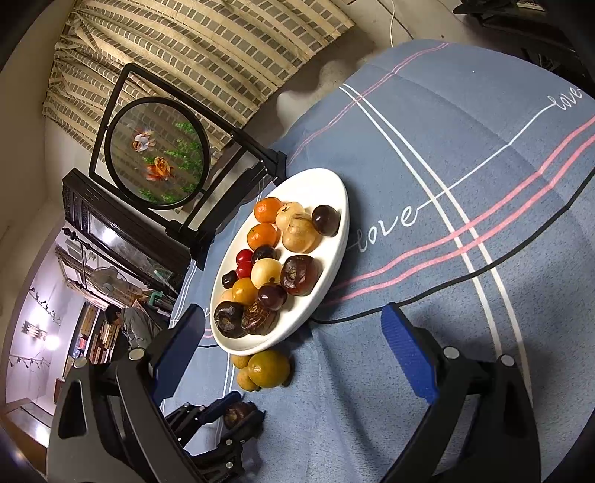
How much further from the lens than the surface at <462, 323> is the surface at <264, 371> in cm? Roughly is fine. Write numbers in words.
Eight centimetres
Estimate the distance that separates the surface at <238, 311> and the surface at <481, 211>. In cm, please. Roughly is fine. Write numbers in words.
Twenty-six centimetres
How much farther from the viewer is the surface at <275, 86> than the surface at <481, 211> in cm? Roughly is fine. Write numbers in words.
Seventy-two centimetres
